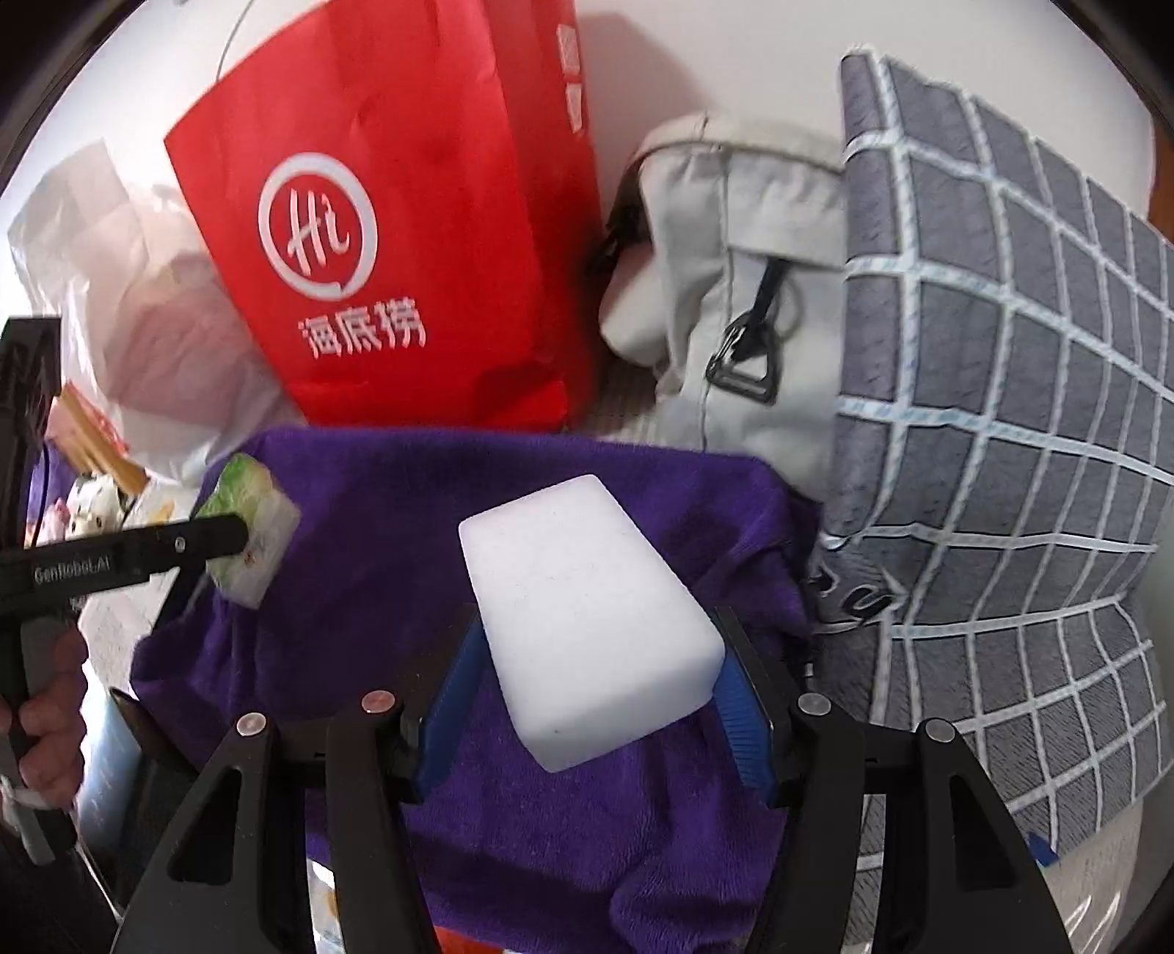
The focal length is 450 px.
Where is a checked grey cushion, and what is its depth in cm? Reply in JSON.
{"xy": [955, 395], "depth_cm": 10.3}
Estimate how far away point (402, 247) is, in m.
0.17
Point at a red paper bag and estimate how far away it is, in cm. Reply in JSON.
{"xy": [389, 177], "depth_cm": 14.3}
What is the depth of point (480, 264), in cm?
17.7
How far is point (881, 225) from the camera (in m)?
0.09
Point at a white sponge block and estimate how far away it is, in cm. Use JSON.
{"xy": [605, 650], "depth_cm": 9.5}
